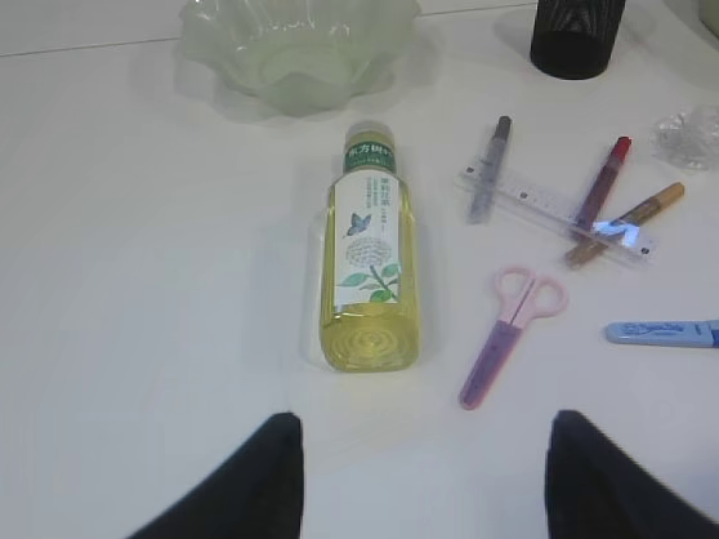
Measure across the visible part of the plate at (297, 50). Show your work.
Physical span ~ 19.3 cm
Edges: (188, 58), (397, 58)
Apparent span = 397 - 188 = 209 px
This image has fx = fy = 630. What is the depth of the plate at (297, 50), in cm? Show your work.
Distance from the camera = focal length * physical span / apparent span = 630 * 19.3 / 209 = 58.2 cm
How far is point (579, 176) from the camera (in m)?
0.53
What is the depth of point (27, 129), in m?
0.57
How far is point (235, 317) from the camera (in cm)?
43.8
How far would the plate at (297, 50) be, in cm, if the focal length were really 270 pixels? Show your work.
Distance from the camera = focal length * physical span / apparent span = 270 * 19.3 / 209 = 24.9 cm
